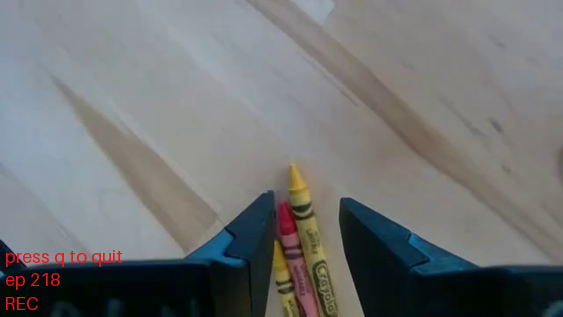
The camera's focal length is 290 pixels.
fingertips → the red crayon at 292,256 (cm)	3
